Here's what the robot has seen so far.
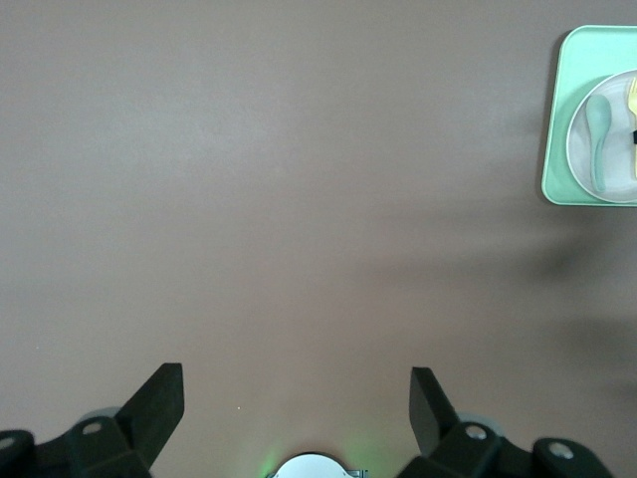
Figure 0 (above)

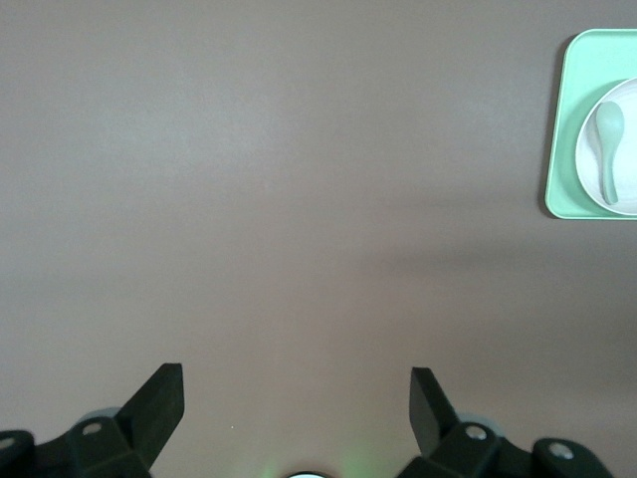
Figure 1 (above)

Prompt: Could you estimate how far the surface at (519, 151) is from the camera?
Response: 0.578 m.

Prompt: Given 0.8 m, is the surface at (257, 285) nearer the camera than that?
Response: Yes.

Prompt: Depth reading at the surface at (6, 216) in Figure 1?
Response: 0.610 m.

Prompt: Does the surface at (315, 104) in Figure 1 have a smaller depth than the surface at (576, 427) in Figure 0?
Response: Yes.

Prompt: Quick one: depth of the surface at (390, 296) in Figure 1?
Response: 0.628 m.

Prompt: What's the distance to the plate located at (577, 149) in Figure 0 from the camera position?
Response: 0.607 m.

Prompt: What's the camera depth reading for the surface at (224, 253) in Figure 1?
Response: 0.618 m.

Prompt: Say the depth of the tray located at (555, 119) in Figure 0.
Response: 0.604 m.

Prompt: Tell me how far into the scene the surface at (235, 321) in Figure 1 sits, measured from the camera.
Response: 0.643 m.

